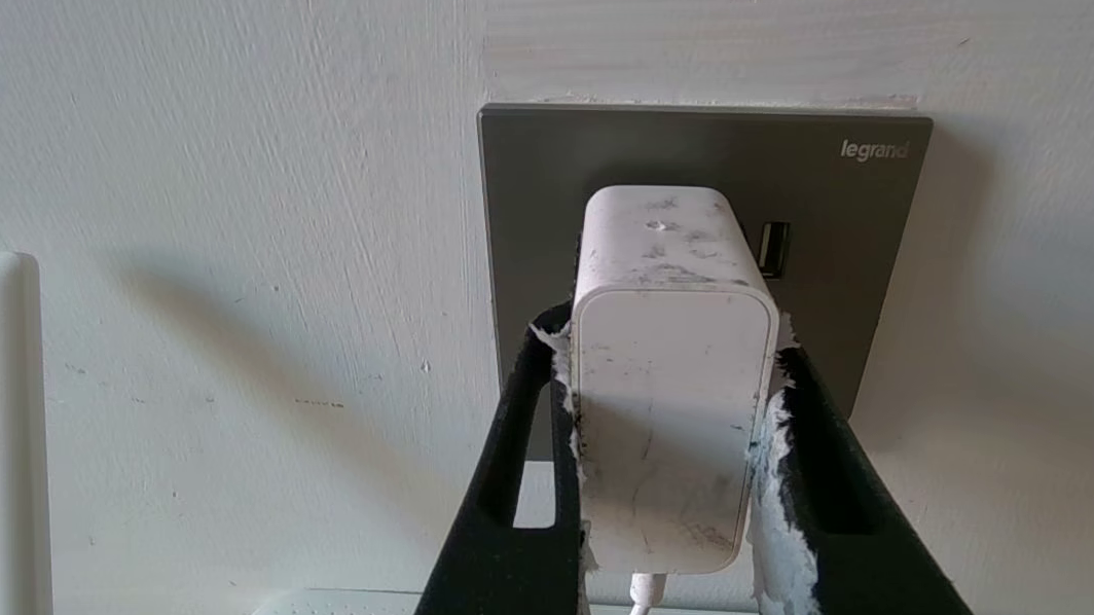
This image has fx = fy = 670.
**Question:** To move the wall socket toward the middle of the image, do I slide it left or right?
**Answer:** Left.

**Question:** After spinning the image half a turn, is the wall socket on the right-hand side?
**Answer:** No.

